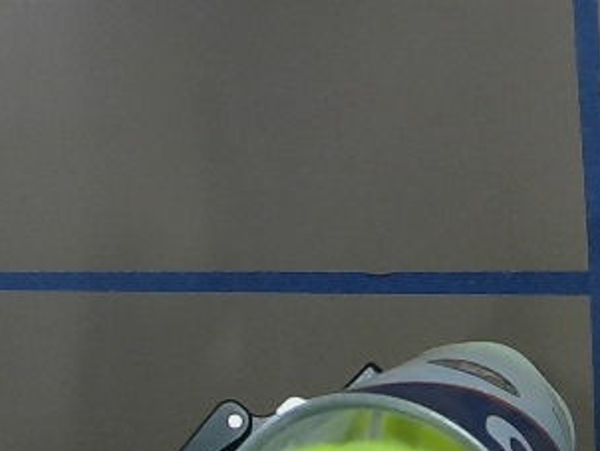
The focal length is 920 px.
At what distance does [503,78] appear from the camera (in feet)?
1.34

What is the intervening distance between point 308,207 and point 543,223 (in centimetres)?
10.7

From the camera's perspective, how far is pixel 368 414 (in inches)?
7.75

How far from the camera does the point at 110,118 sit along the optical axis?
0.47 metres

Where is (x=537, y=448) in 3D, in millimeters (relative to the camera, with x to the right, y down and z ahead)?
(59, 55, 234)

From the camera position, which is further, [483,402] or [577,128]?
[577,128]

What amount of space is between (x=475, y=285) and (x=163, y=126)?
0.18m

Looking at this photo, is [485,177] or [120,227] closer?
[485,177]

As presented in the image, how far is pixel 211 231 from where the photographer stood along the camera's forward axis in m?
0.45

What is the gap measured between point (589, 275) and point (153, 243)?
0.681 ft

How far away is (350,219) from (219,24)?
0.400 ft

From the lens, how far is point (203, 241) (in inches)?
17.75

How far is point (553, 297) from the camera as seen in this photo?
393 mm

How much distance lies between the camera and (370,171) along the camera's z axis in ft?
1.39

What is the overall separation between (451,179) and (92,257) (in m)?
0.19

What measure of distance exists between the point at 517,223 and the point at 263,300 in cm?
12.3

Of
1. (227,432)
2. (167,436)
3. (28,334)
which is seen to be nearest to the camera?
(227,432)

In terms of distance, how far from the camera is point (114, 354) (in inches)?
18.22

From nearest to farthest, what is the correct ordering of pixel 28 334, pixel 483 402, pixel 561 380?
pixel 483 402 < pixel 561 380 < pixel 28 334

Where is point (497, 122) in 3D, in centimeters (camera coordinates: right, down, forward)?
(8.8, -4.6, 40.7)

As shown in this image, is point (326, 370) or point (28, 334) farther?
point (28, 334)

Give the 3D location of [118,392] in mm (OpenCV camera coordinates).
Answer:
(-91, 83, 460)

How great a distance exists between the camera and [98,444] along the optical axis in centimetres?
46.1
